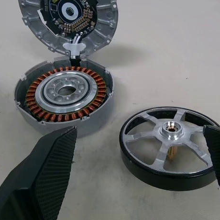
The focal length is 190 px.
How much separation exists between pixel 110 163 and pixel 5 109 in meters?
0.127

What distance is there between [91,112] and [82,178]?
5.6cm

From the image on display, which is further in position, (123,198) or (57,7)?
(57,7)

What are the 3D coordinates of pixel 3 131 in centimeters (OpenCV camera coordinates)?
(-10.1, 2.0, 18.2)

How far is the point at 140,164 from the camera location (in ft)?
0.421

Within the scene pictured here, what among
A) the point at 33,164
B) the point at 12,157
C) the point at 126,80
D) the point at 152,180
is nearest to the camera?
the point at 33,164

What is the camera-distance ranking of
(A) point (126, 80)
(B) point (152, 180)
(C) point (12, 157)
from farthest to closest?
(A) point (126, 80) → (C) point (12, 157) → (B) point (152, 180)

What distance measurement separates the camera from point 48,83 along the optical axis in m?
0.189

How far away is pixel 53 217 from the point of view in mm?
70

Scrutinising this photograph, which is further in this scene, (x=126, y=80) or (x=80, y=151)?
(x=126, y=80)

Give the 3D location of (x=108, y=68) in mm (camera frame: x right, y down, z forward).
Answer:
(-2, -52, 240)

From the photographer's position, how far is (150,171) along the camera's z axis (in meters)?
0.124

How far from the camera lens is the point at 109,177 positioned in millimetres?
149

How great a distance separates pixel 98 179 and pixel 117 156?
2.4 cm

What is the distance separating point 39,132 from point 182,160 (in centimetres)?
12.9

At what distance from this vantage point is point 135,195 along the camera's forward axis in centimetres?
14.0

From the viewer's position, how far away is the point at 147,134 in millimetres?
147

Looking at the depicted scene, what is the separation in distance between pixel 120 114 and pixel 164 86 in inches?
2.60

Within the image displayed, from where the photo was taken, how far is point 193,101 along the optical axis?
200 millimetres

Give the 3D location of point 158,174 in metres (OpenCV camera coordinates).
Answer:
(0.032, 0.042, 0.122)

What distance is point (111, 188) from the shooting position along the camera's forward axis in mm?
144

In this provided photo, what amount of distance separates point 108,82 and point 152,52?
0.340 feet

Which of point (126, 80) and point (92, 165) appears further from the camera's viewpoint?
point (126, 80)
